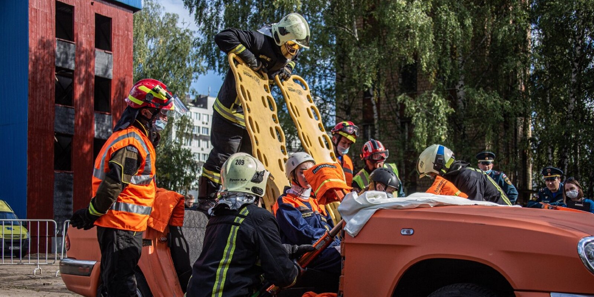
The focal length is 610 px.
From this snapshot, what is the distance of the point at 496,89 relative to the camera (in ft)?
72.2

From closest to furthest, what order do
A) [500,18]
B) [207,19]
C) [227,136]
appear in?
[227,136] < [500,18] < [207,19]

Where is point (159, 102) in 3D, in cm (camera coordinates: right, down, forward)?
(-122, -41, 539)

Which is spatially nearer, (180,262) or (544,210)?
(544,210)

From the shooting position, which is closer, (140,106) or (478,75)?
(140,106)

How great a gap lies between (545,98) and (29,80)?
63.4ft

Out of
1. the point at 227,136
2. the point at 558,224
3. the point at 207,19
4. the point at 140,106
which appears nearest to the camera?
the point at 558,224

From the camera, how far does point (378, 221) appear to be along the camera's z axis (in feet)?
12.9

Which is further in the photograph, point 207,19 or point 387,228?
point 207,19

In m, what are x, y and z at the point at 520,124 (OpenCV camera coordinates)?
(7.97, -0.87, 21.81)

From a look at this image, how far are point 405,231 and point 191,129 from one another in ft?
112

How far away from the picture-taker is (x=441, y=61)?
21156mm

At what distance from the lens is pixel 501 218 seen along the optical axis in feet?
11.8

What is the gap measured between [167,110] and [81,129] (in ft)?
71.6

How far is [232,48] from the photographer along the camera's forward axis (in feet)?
22.2

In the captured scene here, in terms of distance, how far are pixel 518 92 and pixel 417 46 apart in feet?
13.4

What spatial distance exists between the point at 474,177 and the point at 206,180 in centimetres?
291

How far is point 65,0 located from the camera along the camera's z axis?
25312mm

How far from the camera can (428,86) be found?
2455 centimetres

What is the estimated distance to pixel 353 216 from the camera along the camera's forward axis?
411 centimetres

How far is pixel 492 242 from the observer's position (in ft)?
11.4

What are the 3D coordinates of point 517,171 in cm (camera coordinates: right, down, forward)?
(801, 83, 2222)

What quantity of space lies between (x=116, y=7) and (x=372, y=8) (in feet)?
38.2
